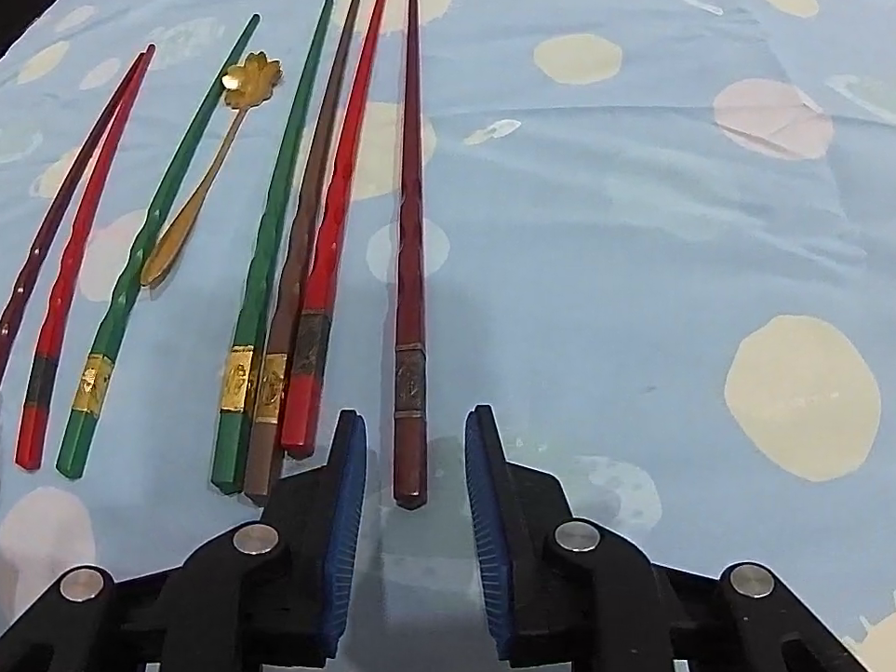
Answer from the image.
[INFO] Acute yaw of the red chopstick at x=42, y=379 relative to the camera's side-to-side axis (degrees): 76
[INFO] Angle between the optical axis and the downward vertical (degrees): 30
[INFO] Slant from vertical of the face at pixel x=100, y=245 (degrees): 90
